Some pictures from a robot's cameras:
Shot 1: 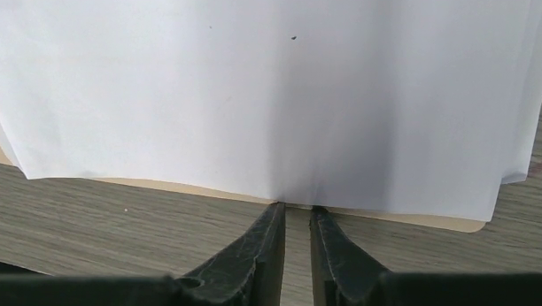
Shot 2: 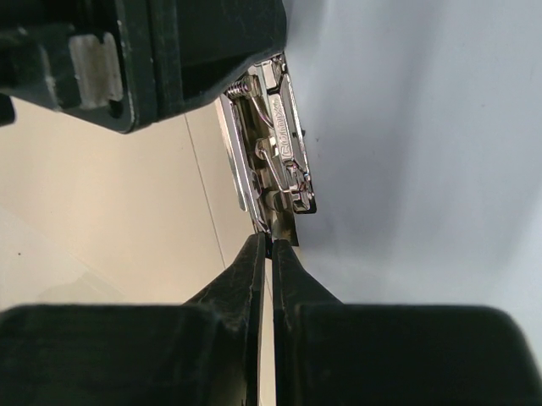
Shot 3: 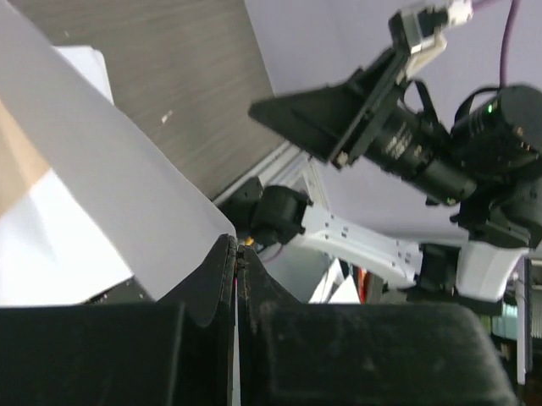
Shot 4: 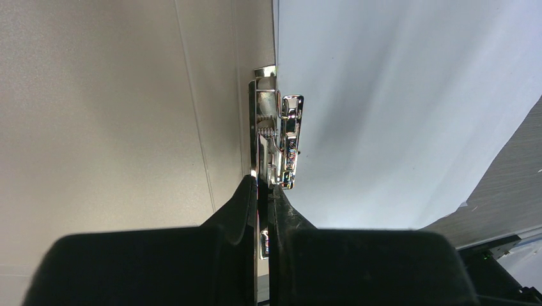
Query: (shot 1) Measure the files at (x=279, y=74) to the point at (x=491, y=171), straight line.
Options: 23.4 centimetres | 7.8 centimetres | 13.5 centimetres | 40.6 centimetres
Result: 7.8 centimetres
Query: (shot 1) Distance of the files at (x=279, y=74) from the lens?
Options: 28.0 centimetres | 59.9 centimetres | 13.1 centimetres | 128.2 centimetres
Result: 13.1 centimetres
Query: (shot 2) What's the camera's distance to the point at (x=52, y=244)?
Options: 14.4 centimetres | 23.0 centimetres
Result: 23.0 centimetres
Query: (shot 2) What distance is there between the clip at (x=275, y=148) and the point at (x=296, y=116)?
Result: 1.5 centimetres
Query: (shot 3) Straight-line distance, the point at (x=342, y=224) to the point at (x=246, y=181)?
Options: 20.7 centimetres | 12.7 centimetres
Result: 20.7 centimetres
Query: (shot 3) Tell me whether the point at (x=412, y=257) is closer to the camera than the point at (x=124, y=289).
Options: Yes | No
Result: No
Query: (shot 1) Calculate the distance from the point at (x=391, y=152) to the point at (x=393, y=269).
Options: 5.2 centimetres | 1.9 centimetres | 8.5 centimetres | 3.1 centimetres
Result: 5.2 centimetres
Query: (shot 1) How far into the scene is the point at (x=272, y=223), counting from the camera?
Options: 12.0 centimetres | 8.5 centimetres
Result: 12.0 centimetres
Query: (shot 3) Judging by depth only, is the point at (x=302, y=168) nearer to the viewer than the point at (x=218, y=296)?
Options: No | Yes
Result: No
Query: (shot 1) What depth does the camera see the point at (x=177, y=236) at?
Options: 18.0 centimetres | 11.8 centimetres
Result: 18.0 centimetres
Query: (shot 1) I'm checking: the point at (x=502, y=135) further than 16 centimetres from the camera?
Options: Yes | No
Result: No
